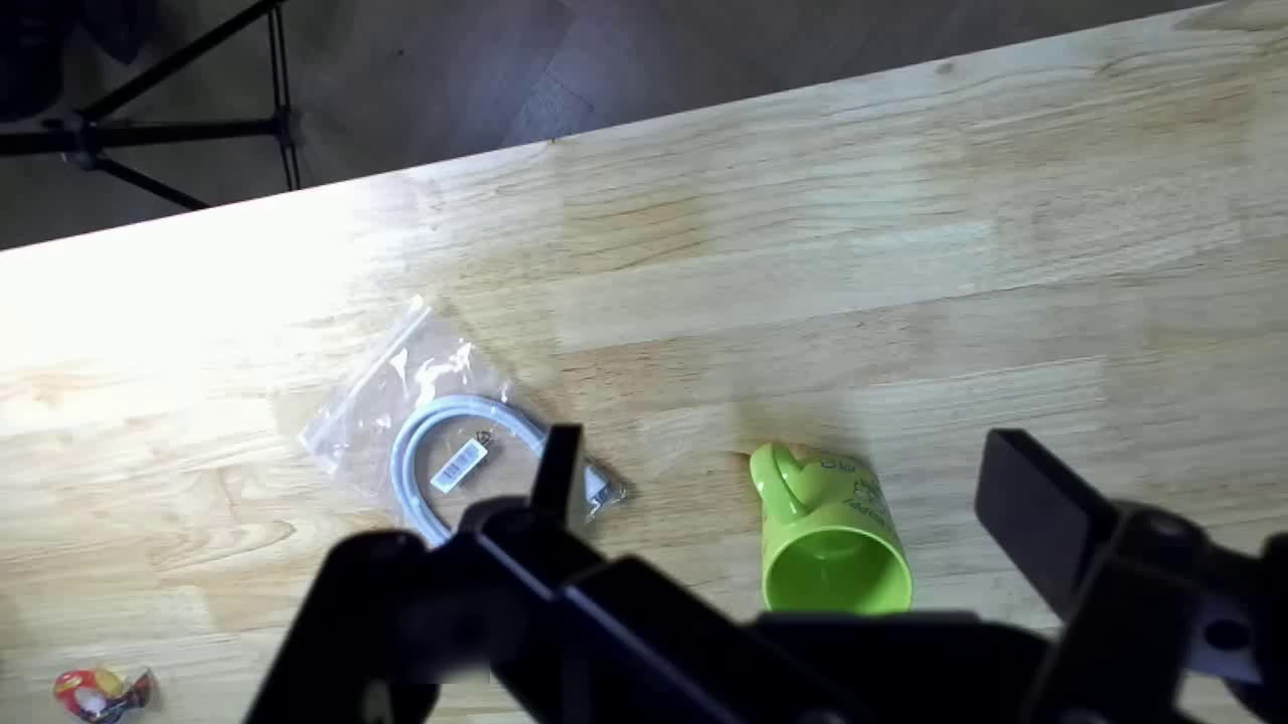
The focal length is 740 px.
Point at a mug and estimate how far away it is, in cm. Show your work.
Position in the image: (831, 519)
Edge pixels: (761, 534), (893, 521)
Apparent span = √((893 - 761)² + (534 - 521)²) = 133 px
Real span ≈ 7.8 cm
Depth = focal length × real span / apparent span = 740 × 7.8 / 133 = 43.4 cm
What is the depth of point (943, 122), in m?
0.43
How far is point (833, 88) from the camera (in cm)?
42.9
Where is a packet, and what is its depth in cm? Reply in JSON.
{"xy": [434, 423], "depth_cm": 52.4}
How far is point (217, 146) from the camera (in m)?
1.44
